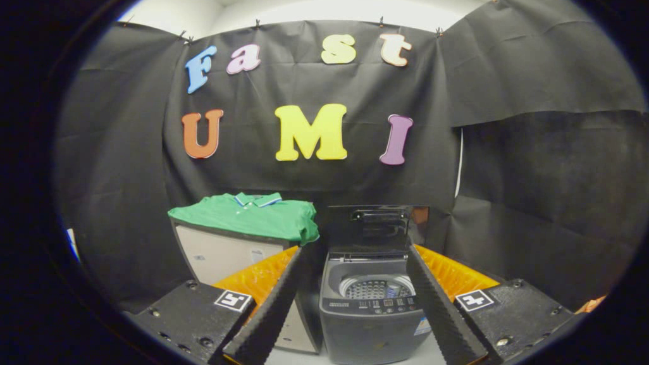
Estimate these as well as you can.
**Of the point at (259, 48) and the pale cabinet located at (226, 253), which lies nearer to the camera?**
The pale cabinet located at (226, 253) is closer to the camera.

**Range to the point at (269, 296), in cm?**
8.2 cm, roughly.

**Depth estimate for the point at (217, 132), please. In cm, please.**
I'd say 103.5 cm.

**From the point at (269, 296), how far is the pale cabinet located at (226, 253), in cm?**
Around 48.4 cm.

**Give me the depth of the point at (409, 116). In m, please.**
About 0.938 m from the camera.

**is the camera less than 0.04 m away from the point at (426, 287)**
No

